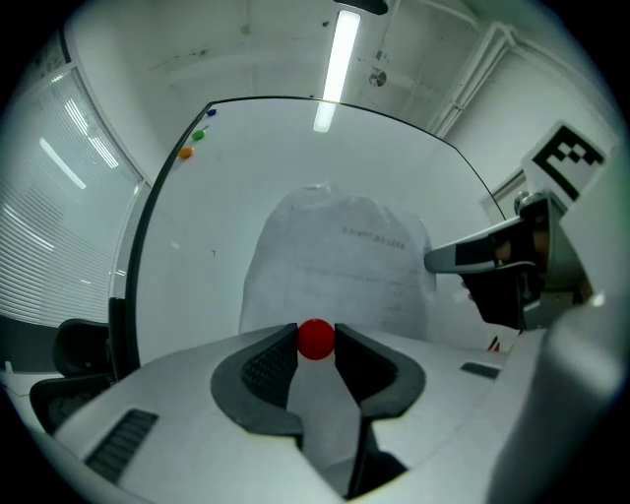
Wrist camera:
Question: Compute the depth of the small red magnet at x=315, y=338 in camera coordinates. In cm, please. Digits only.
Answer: 9.4

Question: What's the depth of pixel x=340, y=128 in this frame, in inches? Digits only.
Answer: 11.4

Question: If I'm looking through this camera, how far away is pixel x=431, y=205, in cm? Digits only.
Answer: 23.9

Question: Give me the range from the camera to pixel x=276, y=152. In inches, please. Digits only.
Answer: 8.5

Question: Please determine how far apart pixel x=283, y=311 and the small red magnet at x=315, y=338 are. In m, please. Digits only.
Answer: 0.050

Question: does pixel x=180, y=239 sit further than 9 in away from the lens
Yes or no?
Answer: No

